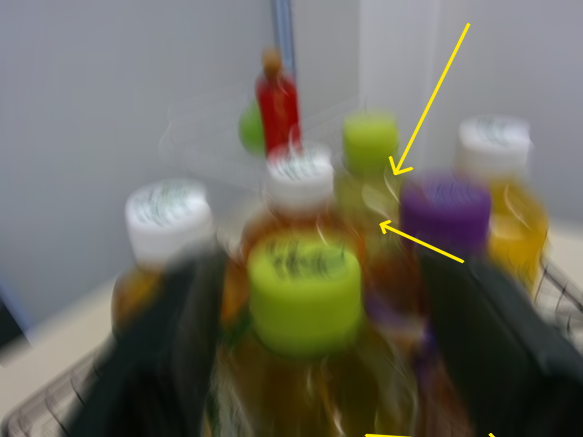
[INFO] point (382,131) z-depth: 0.18 m
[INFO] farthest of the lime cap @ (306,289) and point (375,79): Point (375,79)
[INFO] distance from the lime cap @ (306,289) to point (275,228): 0.09 m
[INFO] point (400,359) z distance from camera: 0.11 m
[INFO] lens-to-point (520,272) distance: 0.16 m
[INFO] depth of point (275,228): 0.17 m
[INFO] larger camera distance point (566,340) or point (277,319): Point (277,319)
